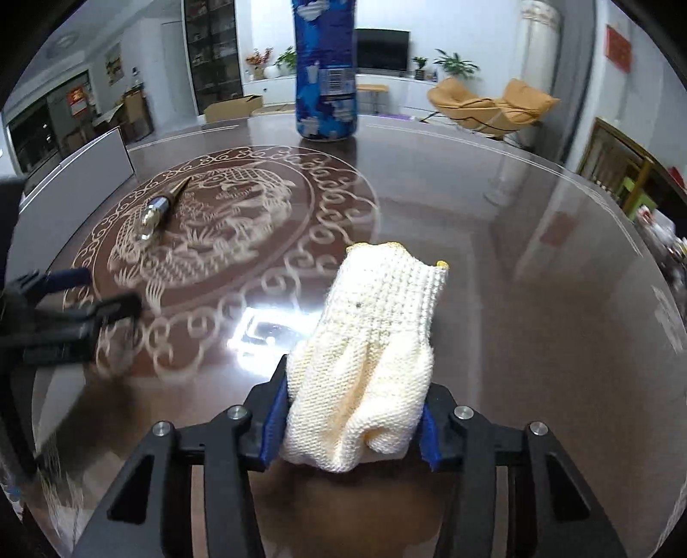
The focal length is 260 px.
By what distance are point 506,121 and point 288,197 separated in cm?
179.1

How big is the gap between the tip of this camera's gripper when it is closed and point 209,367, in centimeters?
8.3

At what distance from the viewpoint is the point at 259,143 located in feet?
1.134

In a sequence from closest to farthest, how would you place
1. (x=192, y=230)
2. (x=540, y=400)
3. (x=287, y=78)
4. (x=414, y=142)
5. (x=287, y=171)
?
(x=540, y=400)
(x=192, y=230)
(x=287, y=171)
(x=414, y=142)
(x=287, y=78)

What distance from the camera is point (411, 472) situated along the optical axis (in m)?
0.103

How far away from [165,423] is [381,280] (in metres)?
0.104

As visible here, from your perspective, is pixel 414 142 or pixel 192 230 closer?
pixel 192 230

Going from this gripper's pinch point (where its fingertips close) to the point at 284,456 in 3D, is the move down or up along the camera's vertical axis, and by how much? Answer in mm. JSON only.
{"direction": "down", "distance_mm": 25}

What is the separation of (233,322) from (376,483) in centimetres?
12.3

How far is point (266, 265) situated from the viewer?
185 millimetres

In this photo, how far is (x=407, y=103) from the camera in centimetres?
208.4

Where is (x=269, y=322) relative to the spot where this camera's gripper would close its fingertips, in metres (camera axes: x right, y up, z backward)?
(-0.049, 0.019, -0.026)

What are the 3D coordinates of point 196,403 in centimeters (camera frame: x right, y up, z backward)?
(-8.5, -6.1, -12.1)

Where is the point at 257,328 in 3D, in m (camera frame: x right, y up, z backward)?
(-0.055, -0.021, -0.153)

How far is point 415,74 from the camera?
6.361 ft

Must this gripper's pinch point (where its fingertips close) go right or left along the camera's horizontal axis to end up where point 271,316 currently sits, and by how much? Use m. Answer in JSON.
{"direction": "left", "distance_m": 0.049}

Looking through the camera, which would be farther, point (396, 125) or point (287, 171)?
point (396, 125)

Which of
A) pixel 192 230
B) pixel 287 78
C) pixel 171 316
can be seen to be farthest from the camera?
pixel 287 78

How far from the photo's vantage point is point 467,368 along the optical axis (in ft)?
0.447

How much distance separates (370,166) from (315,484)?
305 millimetres

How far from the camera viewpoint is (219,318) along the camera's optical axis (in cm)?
15.6

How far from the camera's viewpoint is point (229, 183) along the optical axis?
263 mm

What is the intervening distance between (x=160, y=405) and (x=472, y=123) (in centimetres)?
192.6

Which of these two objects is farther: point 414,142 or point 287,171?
point 414,142

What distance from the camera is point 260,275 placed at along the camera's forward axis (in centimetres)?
17.8

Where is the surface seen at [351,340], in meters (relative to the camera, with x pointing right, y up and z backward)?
(0.001, -0.018, -0.100)

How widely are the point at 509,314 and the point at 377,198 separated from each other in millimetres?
158
